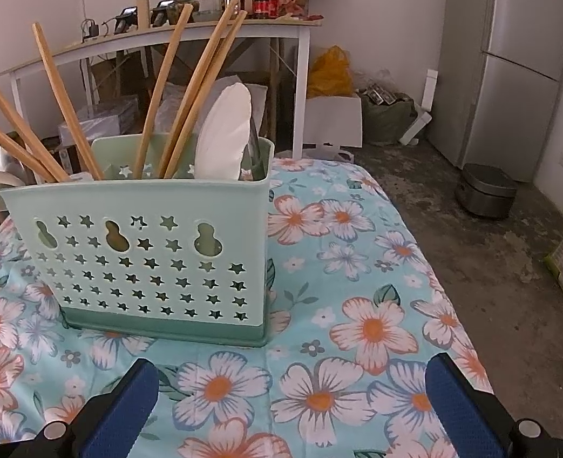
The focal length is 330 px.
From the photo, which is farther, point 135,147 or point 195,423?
point 135,147

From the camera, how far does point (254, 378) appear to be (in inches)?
8.34

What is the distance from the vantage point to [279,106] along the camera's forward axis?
1.69 metres

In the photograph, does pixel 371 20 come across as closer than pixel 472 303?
No

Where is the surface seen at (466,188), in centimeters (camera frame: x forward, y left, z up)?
(136.2, -84.4, 20.9)

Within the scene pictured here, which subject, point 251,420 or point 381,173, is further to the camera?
point 381,173

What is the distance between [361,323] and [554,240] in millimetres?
1665

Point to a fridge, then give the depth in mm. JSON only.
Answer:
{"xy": [509, 42], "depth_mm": 1243}

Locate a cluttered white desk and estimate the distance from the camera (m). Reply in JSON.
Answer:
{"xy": [164, 34], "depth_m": 0.825}

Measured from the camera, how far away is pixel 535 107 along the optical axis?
142.6cm

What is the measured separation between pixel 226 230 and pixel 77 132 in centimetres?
10.4

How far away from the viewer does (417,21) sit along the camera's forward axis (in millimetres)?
1736

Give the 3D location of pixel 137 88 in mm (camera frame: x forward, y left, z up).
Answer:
(1786, 873, 885)

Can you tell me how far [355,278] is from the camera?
0.28 m

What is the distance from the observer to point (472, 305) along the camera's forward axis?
3.040 ft

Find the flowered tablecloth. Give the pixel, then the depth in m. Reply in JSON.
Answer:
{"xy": [347, 334], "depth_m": 0.238}

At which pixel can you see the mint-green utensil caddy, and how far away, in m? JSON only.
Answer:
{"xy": [142, 263], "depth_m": 0.187}

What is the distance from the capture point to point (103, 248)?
0.18 m

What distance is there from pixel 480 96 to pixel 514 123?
28.7 centimetres

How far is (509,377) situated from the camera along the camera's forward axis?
0.70 m

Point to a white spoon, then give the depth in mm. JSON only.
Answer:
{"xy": [224, 131], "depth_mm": 160}

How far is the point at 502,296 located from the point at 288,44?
1.72 meters
